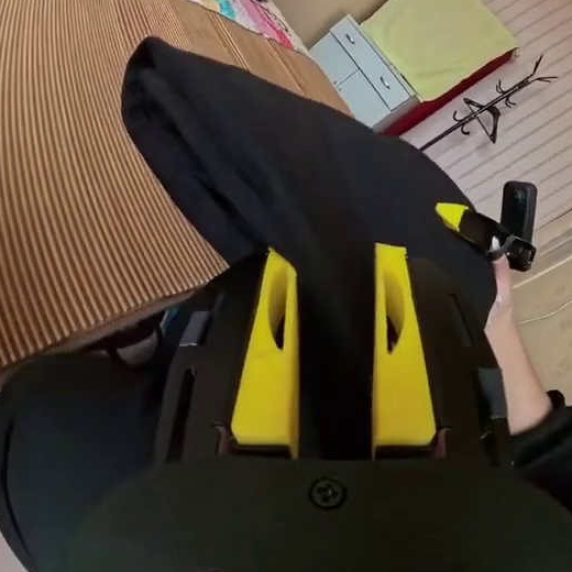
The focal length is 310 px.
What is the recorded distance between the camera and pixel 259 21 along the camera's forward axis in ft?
4.039

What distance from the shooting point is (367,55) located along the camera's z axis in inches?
94.46

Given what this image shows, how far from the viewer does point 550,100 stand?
2039mm

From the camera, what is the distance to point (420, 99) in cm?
248.6

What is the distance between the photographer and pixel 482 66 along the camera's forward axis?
2059mm

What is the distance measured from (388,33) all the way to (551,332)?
10.045 ft

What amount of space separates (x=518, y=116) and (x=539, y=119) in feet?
0.798

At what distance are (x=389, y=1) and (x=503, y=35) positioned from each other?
1.214 m

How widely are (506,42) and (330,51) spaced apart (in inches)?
70.56

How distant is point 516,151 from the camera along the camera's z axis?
2460 millimetres

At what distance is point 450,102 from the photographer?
8.496 ft

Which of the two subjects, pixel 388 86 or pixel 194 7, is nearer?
pixel 194 7

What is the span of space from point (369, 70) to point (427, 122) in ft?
2.942

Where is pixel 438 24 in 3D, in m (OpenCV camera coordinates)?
(1.378, -2.535, 2.060)

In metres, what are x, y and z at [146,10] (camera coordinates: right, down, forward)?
(-0.443, -0.748, 0.621)

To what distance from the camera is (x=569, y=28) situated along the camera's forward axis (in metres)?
1.552

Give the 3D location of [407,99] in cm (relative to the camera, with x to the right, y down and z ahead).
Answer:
(110.3, -176.6, 243.1)

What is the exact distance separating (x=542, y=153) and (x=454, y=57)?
1.410 metres

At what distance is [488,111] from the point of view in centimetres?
235.8

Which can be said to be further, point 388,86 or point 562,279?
point 388,86

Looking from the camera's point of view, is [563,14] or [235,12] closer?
[235,12]
